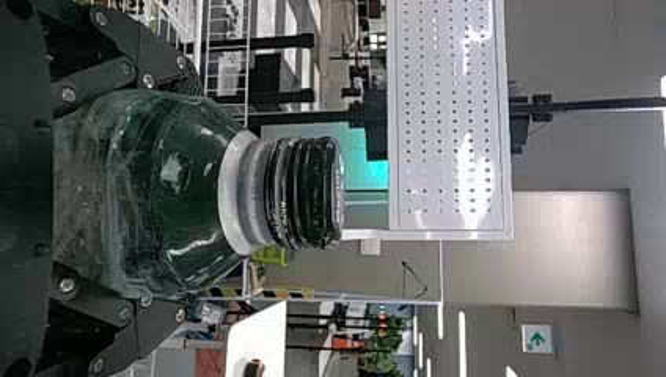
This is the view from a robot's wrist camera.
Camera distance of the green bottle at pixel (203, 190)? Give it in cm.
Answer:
10.0 centimetres
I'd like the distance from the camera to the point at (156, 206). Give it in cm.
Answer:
9.6 centimetres
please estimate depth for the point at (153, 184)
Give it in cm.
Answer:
9.5 centimetres
